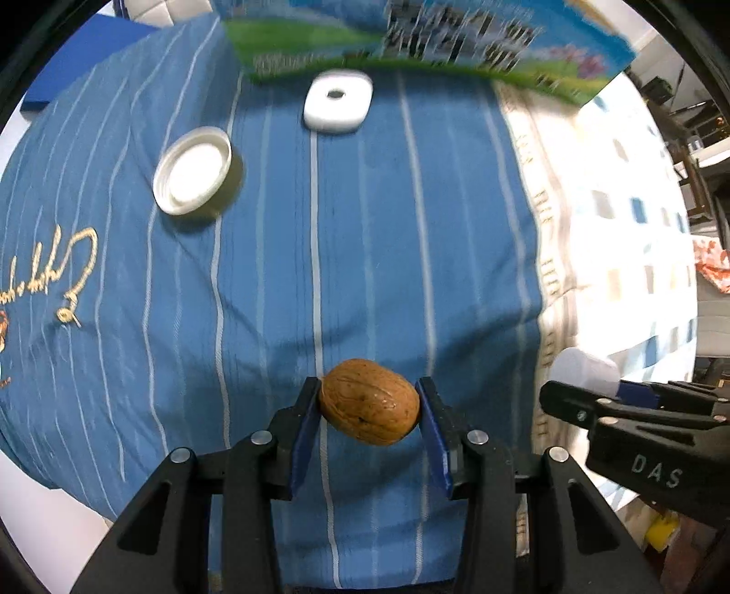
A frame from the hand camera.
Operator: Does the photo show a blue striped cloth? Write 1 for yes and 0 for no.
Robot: 1
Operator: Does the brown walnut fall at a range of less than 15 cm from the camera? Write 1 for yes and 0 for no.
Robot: 1
